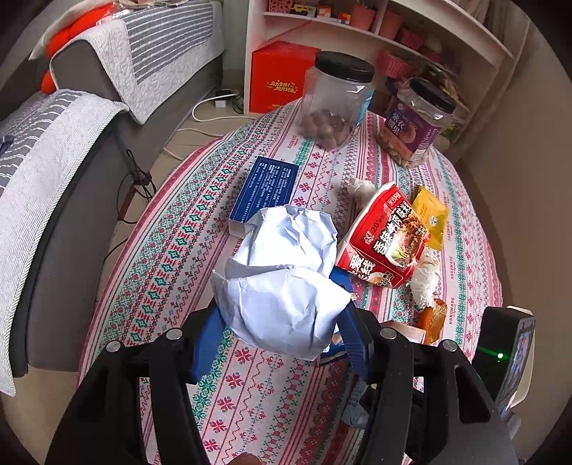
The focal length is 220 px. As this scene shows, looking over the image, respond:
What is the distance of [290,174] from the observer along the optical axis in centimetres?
26.3

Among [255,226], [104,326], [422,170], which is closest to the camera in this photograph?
[255,226]

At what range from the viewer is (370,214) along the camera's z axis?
0.729 ft

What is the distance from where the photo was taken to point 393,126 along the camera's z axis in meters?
0.337

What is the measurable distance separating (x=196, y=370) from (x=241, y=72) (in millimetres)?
1263

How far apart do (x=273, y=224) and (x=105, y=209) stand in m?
0.534

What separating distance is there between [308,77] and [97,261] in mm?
617

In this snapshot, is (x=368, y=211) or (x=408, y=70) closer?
(x=368, y=211)

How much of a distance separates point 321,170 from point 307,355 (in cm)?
28.7

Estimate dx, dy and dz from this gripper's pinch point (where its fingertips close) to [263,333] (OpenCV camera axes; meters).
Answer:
(-0.008, 0.012, -0.033)

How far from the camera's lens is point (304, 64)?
2.095ft

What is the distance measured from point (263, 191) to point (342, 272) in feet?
0.410

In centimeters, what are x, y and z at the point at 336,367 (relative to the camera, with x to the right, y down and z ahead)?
(5.8, 13.8, 19.9)

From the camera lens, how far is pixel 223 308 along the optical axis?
0.328 feet

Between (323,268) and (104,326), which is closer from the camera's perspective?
(323,268)

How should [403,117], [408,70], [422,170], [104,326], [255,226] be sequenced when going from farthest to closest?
1. [408,70]
2. [422,170]
3. [403,117]
4. [104,326]
5. [255,226]

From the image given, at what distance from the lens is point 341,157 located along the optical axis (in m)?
0.351

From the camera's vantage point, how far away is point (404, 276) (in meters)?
0.211

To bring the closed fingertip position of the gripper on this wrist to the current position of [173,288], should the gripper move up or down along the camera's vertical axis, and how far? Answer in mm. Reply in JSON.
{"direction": "down", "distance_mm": 22}

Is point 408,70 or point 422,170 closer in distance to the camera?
point 422,170

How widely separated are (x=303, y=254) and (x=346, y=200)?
0.193 m

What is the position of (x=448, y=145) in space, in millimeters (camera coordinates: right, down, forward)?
(780, -429, 744)

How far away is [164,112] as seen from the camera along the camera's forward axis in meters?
0.558

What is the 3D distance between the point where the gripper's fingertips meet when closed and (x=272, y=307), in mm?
36

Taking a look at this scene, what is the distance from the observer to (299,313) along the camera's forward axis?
0.314 feet

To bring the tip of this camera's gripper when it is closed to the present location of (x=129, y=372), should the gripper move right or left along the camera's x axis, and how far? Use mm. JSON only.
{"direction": "left", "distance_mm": 56}

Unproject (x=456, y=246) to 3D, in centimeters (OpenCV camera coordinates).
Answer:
(30.0, 1.7, 29.1)
